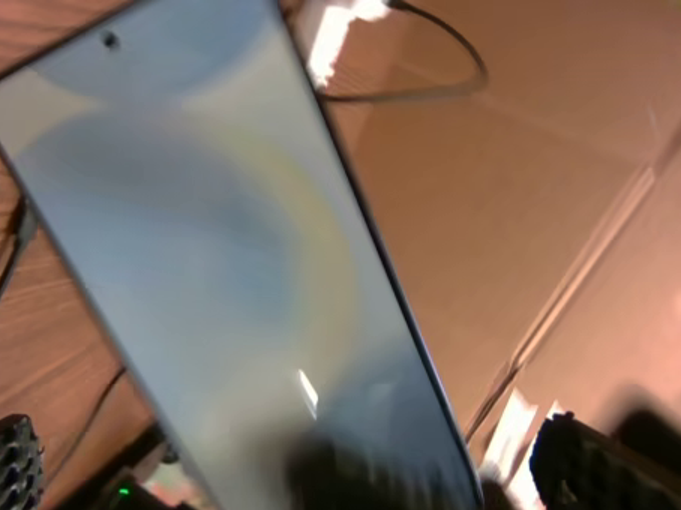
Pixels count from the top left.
Projected onto the approach axis, the distance from the fingertips to the phone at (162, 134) comes to 1.7 inches.
In its own frame, the gripper should go toward the phone by 1.0 inches left and 2.0 inches up.
